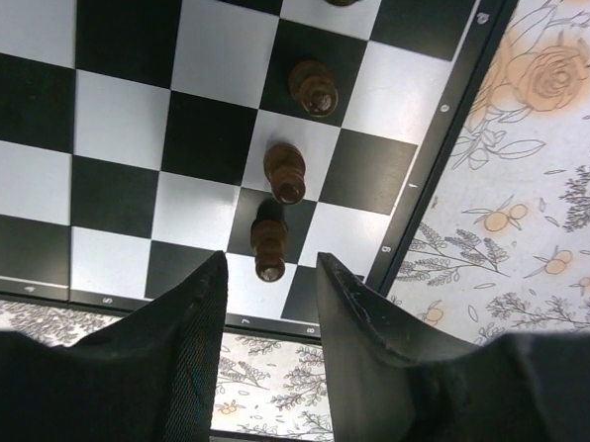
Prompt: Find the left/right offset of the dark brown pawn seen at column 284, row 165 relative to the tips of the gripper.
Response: 0.4 centimeters right

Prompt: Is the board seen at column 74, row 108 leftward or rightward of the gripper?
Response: left

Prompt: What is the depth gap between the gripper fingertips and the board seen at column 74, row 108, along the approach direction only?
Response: 4.2 centimeters

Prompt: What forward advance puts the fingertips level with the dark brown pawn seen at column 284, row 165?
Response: 2.6 centimeters

